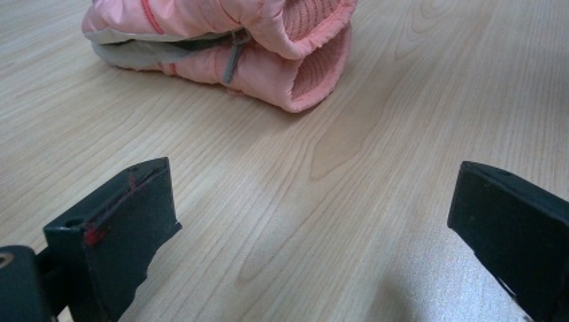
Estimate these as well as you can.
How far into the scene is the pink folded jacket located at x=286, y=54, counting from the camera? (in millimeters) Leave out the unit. 149
